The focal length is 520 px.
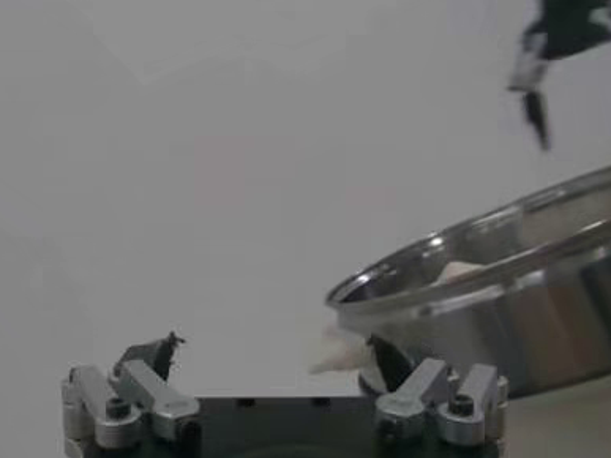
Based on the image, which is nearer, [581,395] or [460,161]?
[581,395]

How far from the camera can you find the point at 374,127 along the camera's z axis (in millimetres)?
789

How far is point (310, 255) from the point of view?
741 mm

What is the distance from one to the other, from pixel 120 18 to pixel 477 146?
562mm

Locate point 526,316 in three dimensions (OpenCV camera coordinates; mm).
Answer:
(114, 46, 285)

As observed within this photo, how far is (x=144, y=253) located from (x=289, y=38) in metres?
0.376

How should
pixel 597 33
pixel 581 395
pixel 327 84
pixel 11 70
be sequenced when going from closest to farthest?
pixel 581 395, pixel 597 33, pixel 11 70, pixel 327 84

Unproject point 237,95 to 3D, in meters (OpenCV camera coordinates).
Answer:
(-0.098, -0.189, 0.732)

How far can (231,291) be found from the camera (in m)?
0.705

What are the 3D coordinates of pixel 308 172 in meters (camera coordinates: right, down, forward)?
(0.002, -0.080, 0.753)

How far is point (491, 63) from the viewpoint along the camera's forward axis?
86.0 centimetres

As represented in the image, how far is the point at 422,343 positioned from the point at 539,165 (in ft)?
2.131

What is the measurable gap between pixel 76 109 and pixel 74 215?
0.465 ft

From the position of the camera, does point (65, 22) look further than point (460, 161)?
No

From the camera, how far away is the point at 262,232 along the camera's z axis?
72.5cm

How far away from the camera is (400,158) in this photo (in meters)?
0.795

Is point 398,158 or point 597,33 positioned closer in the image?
point 597,33

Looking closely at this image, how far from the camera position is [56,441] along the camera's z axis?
0.622 meters

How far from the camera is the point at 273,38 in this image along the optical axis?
756 millimetres

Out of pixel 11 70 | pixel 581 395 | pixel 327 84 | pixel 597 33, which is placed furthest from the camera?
pixel 327 84

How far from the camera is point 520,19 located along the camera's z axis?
88.5 centimetres

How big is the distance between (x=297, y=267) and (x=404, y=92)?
317mm

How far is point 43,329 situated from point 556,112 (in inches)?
33.15
